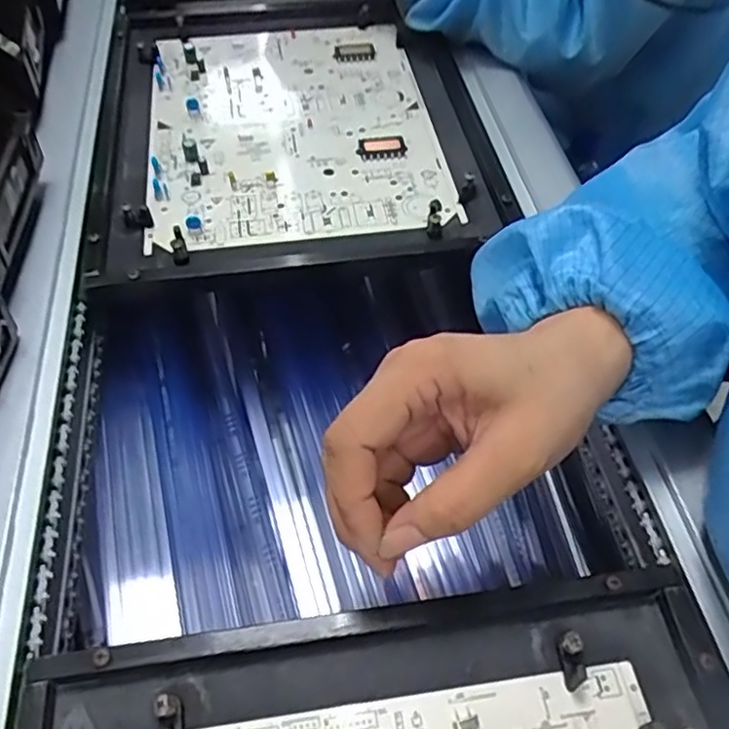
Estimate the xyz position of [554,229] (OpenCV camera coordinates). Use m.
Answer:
(0.085, -0.060, 0.295)

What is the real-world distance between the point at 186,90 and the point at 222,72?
3.1cm

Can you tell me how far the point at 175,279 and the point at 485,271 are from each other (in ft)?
0.602

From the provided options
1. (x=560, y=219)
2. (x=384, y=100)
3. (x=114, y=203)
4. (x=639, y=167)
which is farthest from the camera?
(x=384, y=100)

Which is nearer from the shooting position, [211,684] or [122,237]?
[211,684]

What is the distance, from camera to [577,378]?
0.250 metres

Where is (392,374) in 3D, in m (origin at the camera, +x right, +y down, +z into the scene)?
(0.010, 0.004, 0.242)

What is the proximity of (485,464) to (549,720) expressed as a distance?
0.110 metres

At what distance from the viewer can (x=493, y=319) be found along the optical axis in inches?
12.79

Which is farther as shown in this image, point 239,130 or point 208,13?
point 208,13

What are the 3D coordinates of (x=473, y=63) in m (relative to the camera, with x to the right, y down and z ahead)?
(0.089, -0.245, 0.538)

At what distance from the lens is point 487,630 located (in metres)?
0.278

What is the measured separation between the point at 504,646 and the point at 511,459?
0.306ft

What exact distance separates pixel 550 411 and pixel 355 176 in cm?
27.9

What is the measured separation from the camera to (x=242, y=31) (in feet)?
1.826

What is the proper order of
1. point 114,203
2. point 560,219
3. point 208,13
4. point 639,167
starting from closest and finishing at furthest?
point 560,219 → point 639,167 → point 114,203 → point 208,13

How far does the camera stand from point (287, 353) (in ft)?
1.667

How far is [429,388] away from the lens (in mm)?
236

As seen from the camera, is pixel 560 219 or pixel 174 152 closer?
pixel 560 219

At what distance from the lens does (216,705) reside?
26.0cm

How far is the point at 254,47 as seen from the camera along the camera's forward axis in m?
0.539

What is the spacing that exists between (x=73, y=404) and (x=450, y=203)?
26.6 centimetres

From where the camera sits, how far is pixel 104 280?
1.278ft
